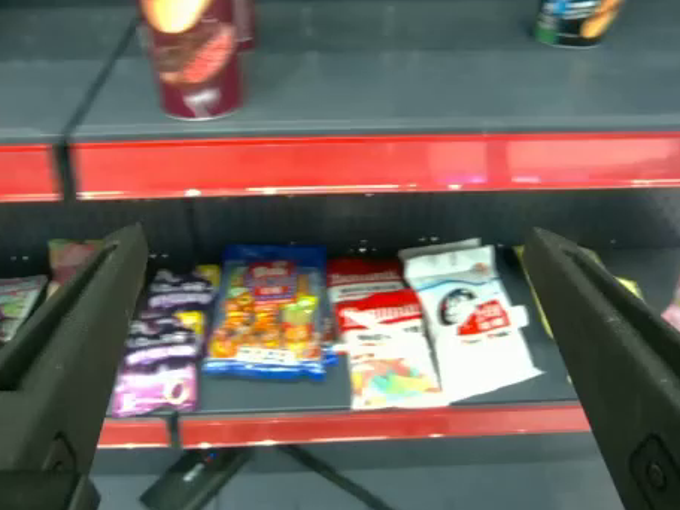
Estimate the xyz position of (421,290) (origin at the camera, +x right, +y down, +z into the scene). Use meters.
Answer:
(0.117, 0.052, 0.727)

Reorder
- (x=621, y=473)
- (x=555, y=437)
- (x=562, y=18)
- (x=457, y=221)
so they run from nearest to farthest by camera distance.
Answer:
(x=621, y=473)
(x=562, y=18)
(x=457, y=221)
(x=555, y=437)

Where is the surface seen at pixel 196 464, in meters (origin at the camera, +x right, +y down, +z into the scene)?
(-0.279, 0.405, 0.914)

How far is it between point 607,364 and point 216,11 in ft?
1.009

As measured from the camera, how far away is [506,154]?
36.0cm

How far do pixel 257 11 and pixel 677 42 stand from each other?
420mm

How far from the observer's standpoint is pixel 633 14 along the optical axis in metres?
0.554

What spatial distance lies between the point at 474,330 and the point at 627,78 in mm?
373

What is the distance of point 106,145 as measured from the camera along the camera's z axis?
0.333m

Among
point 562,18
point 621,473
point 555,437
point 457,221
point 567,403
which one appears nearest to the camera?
point 621,473

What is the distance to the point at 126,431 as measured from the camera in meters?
0.609

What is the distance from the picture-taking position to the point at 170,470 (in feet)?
2.963

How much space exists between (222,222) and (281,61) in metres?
0.379

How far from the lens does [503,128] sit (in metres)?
0.361

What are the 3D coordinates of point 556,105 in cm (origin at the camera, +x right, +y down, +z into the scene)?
(16.5, -11.5, 38.9)

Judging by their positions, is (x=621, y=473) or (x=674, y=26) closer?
(x=621, y=473)

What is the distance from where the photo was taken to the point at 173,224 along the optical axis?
2.531 ft

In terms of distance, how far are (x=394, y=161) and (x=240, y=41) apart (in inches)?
7.74

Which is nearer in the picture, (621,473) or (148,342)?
(621,473)

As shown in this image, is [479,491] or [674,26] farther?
[479,491]

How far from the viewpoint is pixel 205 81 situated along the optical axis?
334 mm

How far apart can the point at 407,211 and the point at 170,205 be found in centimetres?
37.6

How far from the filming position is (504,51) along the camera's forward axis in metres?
0.466
